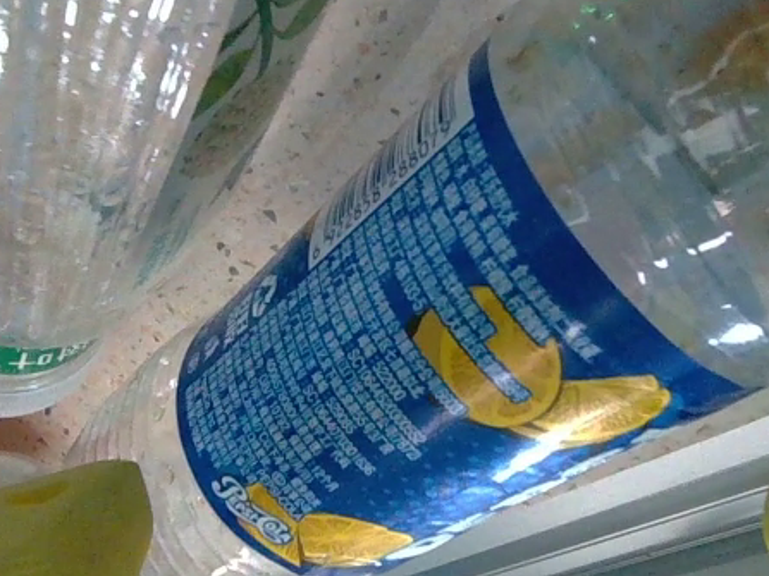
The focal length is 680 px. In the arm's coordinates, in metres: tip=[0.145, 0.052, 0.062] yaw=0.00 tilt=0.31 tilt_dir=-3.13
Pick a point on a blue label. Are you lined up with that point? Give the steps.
Blue label: pixel (432, 360)
Where the gripper would land: (454, 492)
Error right in the image: about -0.001 m
Error up in the image: about 0.025 m
Image right, in the arm's axes = (cos(yaw), sin(yaw)) = (cos(0.00), sin(0.00)) = (1.000, 0.000)
Image up, in the arm's axes = (-sin(yaw), cos(yaw)) = (0.000, 1.000)
Move = error right * image right + error up * image up = -0.001 * (1.000, 0.000) + 0.025 * (0.000, 1.000) = (-0.001, 0.025) m
Target = tip + move = (0.145, 0.052) + (-0.001, 0.025) = (0.144, 0.077) m
Length of the move = sqrt((-0.001)^2 + 0.025^2) = 0.025 m
Lined up (within 0.02 m)? 0.025 >= 0.02, so no
